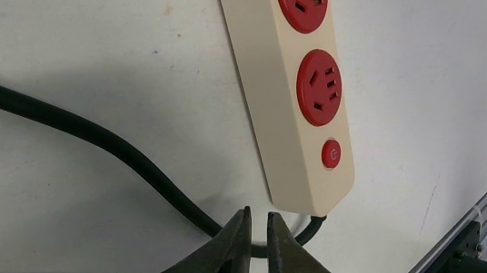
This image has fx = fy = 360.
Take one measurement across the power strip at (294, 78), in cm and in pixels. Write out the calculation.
Real size ≈ 4.9 cm
Opposite edges: (244, 91), (338, 68)
Size in the image = sqrt((338 - 244)^2 + (91 - 68)^2) = 97 px
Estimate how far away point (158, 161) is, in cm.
15.5
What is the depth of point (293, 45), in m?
0.158
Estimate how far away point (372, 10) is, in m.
0.248
